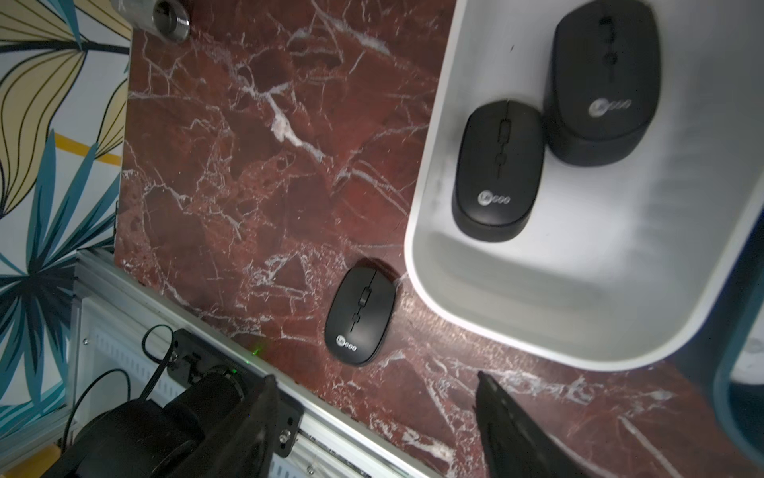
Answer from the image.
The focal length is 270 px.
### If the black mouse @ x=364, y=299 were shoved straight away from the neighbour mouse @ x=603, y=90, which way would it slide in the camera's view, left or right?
left

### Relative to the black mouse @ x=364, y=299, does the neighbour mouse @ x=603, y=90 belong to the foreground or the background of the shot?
the foreground

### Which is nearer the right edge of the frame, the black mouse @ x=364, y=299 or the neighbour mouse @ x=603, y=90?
the neighbour mouse

